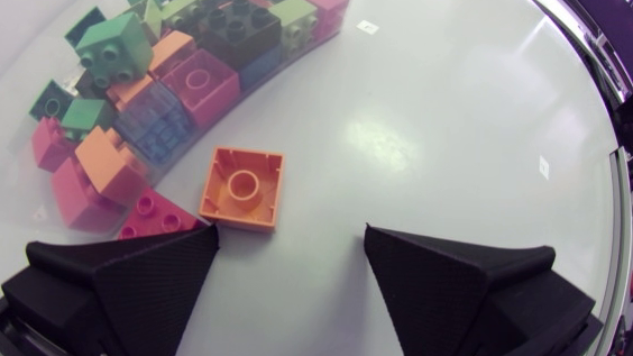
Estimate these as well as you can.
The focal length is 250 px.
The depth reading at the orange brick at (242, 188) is 4 inches.
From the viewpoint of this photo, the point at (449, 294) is 2 inches away.
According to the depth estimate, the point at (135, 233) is 3 inches from the camera.
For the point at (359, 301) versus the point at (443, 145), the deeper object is the point at (443, 145).
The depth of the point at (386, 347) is 4 inches.
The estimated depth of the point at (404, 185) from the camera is 5 inches.
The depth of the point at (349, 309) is 4 inches.
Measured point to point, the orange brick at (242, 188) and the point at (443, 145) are 5 inches apart.
